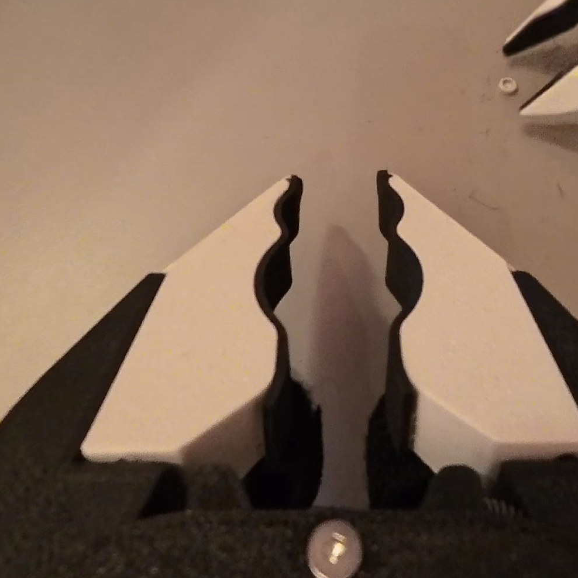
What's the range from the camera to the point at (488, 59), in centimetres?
Approximately 19.1 centimetres

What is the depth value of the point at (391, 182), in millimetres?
Approximately 122 millimetres

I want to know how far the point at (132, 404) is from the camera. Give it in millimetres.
Approximately 75 millimetres

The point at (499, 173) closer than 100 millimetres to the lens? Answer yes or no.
No

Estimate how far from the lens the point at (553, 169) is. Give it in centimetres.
Approximately 17.8 centimetres

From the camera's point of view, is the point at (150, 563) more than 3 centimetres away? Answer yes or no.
Yes

